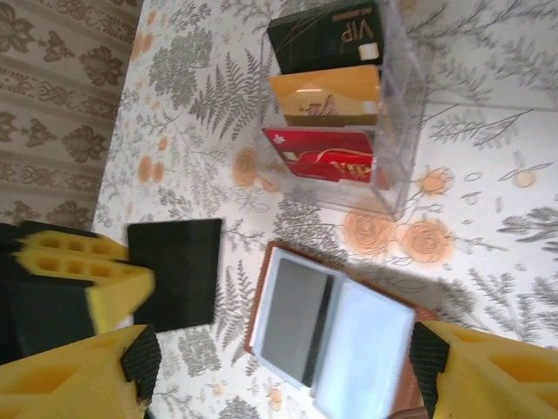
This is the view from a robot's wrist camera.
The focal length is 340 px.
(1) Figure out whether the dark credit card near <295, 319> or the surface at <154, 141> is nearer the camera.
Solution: The dark credit card near <295, 319>
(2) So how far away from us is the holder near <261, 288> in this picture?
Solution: ~30.0 centimeters
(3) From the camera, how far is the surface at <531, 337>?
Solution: ~17.8 centimeters
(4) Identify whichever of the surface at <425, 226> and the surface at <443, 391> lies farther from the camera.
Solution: The surface at <425, 226>
